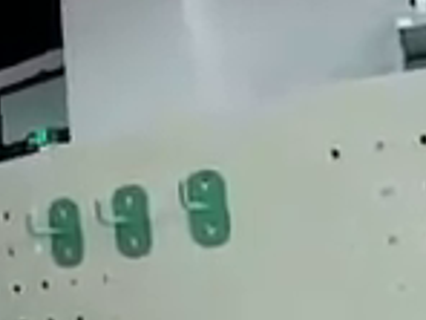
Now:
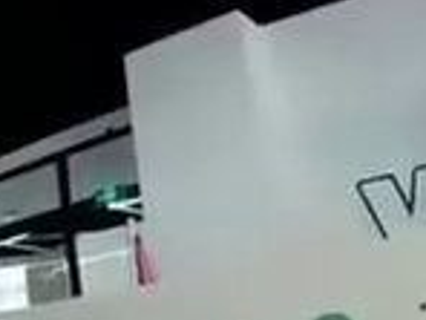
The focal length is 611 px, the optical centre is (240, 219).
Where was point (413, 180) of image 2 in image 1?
hidden
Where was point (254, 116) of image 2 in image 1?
[186, 59]
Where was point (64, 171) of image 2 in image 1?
out of view
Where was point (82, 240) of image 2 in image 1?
hidden
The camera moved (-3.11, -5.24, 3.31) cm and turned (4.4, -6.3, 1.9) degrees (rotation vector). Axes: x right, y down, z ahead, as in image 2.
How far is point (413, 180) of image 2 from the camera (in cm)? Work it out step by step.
Same point in image 1: hidden, so can't triangulate
Depth by eye: about 276.7 cm
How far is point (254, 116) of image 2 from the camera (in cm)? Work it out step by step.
Same point in image 1: (186, 59)
Lens distortion: too large to triangulate
Depth by eye: about 290.8 cm
